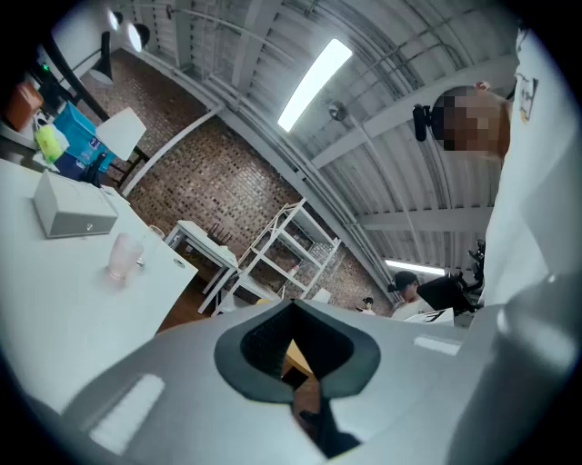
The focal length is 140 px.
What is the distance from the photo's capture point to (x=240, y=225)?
228.1 centimetres

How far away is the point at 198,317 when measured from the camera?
4.125 feet

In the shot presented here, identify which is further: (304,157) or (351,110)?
(304,157)

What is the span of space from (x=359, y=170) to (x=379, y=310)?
194.06 inches

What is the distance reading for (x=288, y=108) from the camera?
4.144 ft

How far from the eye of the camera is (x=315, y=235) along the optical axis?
2.51 m

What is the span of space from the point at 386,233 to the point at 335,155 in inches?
85.98

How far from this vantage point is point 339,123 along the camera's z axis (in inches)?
63.60

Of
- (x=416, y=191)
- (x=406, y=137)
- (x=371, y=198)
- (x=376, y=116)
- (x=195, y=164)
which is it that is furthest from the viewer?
(x=371, y=198)

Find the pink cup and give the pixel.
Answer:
(123, 256)

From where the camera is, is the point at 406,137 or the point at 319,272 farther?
the point at 319,272

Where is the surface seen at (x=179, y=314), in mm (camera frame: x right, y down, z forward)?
(-1160, 873, 1068)

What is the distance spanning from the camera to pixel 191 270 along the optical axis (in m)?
0.60

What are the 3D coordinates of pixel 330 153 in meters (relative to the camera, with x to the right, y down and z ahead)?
(0.586, -1.149, 1.838)

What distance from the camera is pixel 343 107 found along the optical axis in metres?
1.00

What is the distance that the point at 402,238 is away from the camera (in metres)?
2.55

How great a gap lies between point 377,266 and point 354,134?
3.25 metres

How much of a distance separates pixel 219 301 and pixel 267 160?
256.7 centimetres
